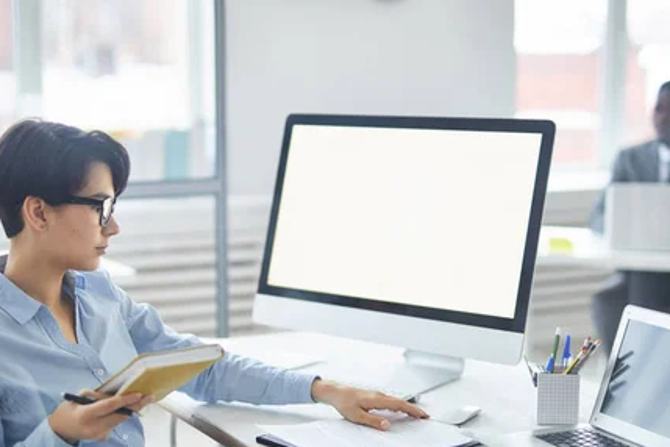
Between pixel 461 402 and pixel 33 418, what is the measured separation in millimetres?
685

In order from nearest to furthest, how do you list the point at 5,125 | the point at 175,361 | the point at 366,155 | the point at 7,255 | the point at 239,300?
1. the point at 175,361
2. the point at 7,255
3. the point at 366,155
4. the point at 5,125
5. the point at 239,300

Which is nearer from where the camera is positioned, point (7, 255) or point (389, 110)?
point (7, 255)

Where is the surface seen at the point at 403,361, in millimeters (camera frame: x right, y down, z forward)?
(127, 256, 2016)

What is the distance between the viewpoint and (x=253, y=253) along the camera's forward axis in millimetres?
3983

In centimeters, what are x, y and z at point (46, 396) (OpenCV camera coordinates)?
(-40, 24, 151)

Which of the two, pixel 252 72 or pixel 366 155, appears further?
pixel 252 72

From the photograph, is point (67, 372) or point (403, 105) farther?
point (403, 105)

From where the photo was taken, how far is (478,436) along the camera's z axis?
5.17 feet

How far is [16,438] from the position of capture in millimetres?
1475

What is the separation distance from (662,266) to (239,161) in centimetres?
156

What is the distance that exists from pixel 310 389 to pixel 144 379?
44 cm

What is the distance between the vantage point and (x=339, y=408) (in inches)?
65.8

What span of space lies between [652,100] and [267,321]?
223cm

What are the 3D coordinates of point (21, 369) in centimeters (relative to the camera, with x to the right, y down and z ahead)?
(-43, 20, 150)

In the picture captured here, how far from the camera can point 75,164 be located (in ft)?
5.12

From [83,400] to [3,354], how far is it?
170mm

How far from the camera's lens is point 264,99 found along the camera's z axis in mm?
4033

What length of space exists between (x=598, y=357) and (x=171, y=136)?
1.30 meters

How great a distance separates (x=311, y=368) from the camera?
1998 mm

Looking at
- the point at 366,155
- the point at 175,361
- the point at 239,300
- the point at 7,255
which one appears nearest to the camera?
the point at 175,361

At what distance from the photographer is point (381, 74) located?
4288 mm

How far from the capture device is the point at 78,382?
1.58 metres
